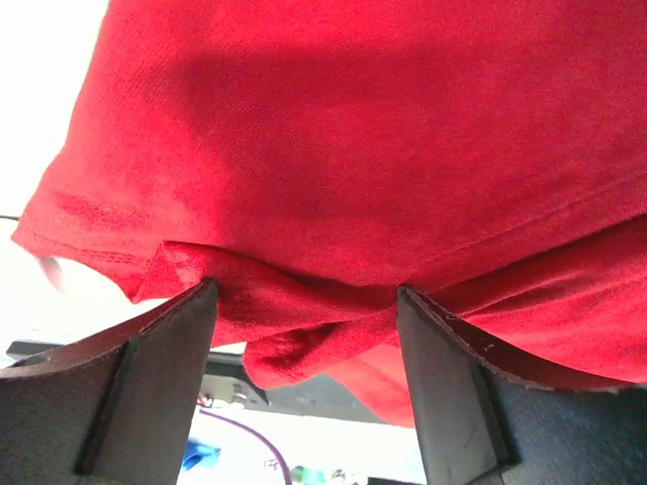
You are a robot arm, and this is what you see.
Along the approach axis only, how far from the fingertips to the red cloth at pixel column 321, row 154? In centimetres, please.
0.7 centimetres more.
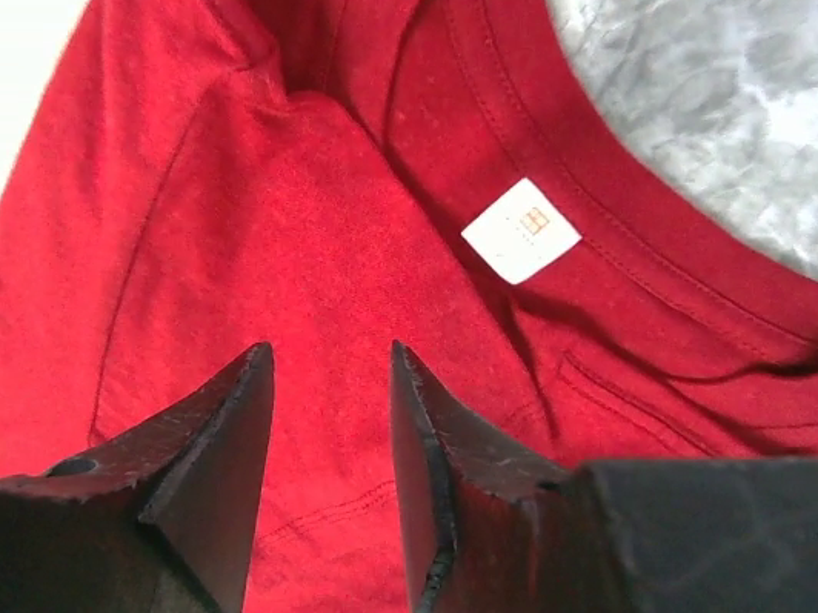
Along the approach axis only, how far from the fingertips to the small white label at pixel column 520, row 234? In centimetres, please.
5.2 centimetres more.
